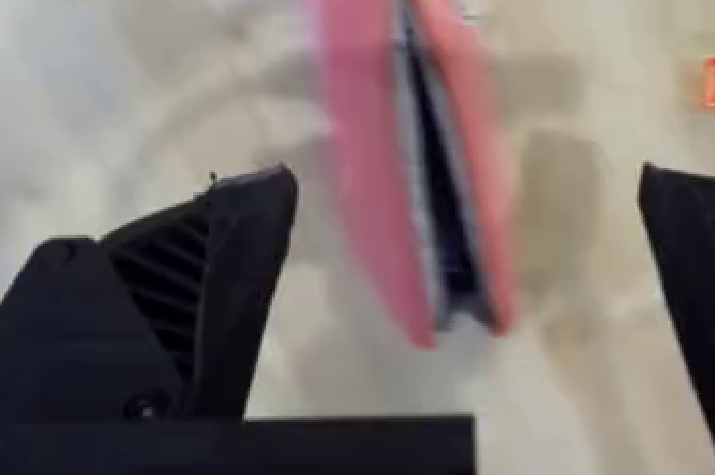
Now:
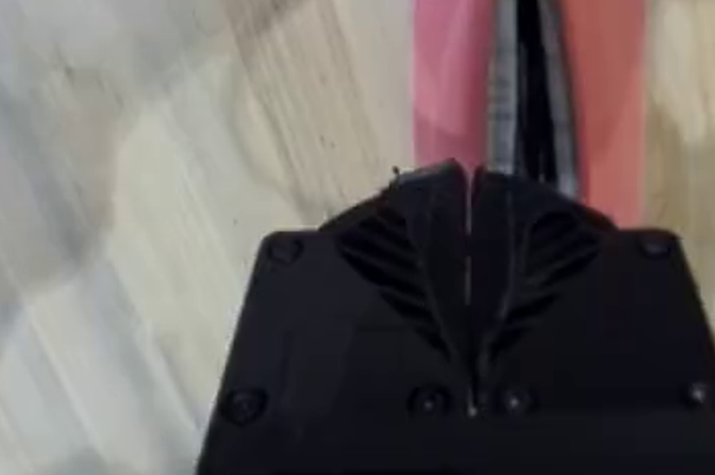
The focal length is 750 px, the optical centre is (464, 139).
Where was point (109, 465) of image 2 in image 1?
out of view
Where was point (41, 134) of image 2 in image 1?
[20, 253]
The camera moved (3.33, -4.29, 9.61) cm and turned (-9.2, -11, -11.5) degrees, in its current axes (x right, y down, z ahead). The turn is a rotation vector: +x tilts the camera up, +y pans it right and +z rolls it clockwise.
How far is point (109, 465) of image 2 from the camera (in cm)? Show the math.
In image 1: out of view, so can't triangulate
Depth: about 38.8 cm
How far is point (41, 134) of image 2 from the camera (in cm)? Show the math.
In image 1: (20, 253)
Lens distortion: small
With the camera's turn undone = (20, 253) rotated by (9.2, 11, 11.5) degrees = (196, 59)
Shift in x = 196 - 41 = 155 px
Pixels from centre = 196 - 464 = -268 px
Depth = (focal length * move right - pixels from centre * move ahead) / shift = (750 * 3.33 - (-268) * 9.61) / 155 = (2497.5 - (-2575.48)) / 155 = 5072.98 / 155 = 32.7 cm
